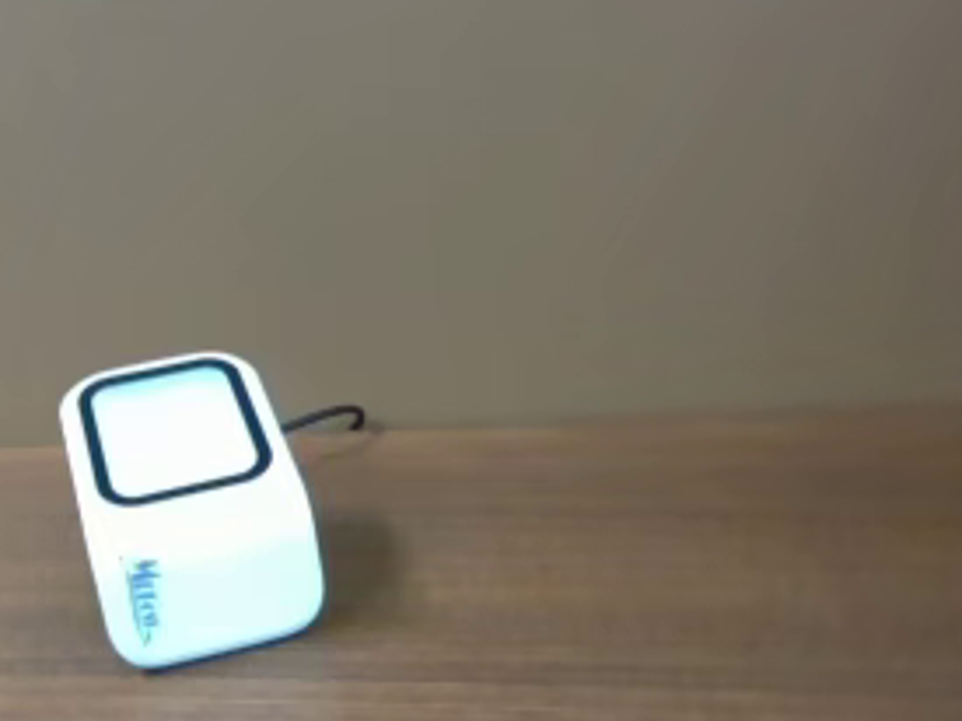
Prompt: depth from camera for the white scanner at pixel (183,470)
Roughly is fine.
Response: 46 cm.

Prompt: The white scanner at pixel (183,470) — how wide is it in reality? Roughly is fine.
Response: 9 cm.

